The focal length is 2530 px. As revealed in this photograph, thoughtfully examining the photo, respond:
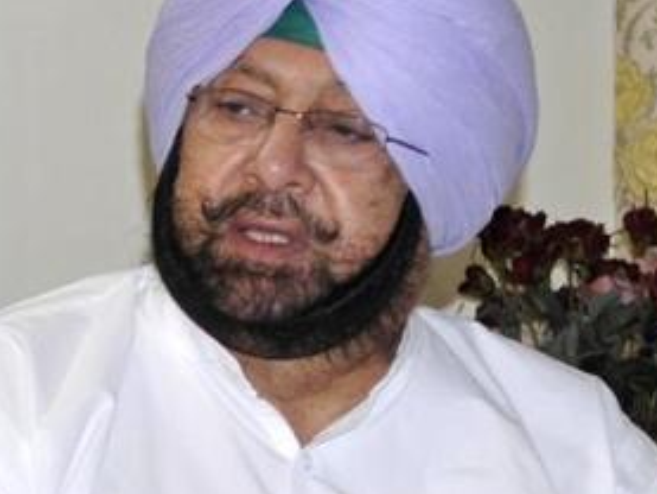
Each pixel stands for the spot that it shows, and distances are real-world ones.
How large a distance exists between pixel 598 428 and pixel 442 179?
0.25 meters

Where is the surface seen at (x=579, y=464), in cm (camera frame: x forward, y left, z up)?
(211, -21, -18)

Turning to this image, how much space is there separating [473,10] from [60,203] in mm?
1332

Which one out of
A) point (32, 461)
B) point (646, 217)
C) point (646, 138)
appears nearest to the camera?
point (32, 461)

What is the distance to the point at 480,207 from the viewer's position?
7.05ft

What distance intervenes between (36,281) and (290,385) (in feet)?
4.11

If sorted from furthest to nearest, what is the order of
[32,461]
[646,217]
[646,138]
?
[646,138]
[646,217]
[32,461]

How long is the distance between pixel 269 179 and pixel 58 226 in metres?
1.31

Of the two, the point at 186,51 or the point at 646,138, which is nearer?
the point at 186,51

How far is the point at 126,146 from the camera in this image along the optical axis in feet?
11.0

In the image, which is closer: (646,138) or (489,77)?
(489,77)

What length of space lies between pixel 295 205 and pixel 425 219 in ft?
0.47

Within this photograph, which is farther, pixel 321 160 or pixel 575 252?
pixel 575 252

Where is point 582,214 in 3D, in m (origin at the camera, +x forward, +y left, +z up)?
(3.66, -0.37, 0.05)

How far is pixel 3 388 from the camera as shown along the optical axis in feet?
6.35

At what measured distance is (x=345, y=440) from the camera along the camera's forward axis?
205cm

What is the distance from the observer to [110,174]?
3.34 metres

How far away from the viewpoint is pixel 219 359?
6.73 ft

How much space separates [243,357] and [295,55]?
0.82ft

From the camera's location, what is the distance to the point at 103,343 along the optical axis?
2.03 meters

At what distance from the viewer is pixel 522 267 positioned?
294 centimetres

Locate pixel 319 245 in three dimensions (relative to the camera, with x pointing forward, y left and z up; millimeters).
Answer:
(2064, 8, 1)

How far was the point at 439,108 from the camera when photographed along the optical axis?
207 cm
